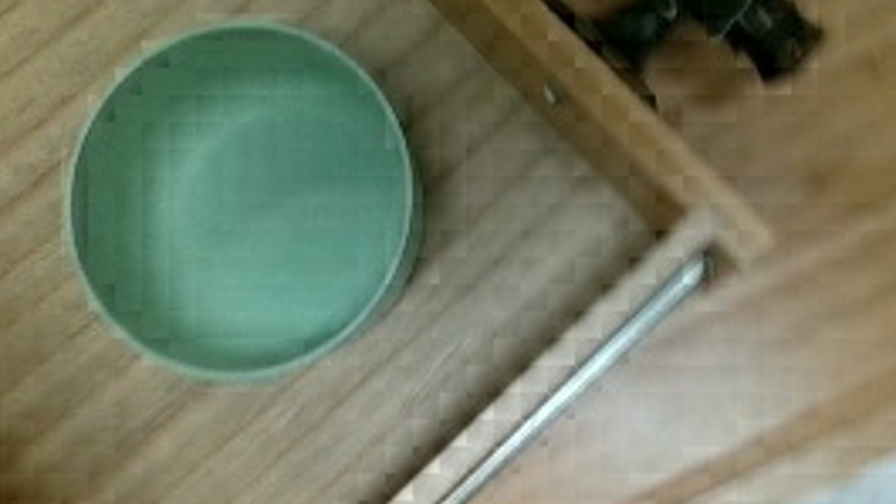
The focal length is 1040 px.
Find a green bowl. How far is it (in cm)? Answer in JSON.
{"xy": [245, 191], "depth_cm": 37.7}
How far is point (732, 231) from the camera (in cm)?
28.1
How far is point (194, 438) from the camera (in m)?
0.37
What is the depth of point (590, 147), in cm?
34.4
